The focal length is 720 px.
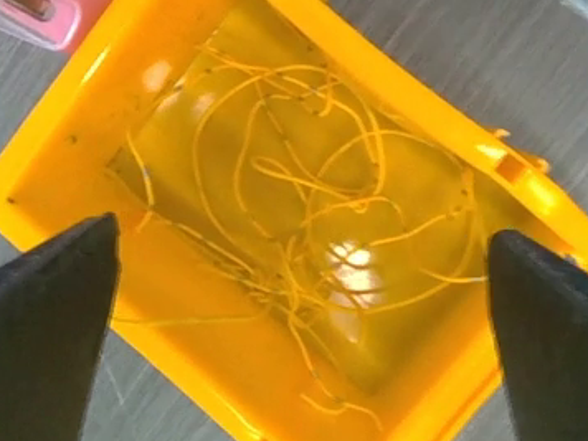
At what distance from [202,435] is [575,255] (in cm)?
17.6

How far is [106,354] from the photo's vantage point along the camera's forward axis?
1.041 feet

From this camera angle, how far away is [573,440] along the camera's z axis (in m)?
0.103

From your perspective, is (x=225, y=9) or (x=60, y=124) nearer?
(x=60, y=124)

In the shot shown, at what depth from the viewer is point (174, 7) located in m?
0.232

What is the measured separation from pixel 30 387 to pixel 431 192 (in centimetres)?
19.8

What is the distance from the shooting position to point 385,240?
0.284 m

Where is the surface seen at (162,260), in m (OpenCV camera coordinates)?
(-0.047, 0.014, 0.263)

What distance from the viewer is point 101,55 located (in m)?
0.217

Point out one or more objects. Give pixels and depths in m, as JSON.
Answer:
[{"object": "yellow bin", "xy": [104, 118], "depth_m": 0.250}]

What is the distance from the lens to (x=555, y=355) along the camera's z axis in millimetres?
109

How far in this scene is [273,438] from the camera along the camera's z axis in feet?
0.728

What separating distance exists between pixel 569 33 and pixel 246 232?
0.148 meters

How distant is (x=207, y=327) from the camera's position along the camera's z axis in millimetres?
245

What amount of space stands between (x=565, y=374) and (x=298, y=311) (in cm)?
19.1

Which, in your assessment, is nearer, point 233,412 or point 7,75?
point 233,412

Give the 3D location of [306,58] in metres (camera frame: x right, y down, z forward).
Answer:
(0.005, -0.064, 0.280)

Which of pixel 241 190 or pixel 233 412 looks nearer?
pixel 233 412
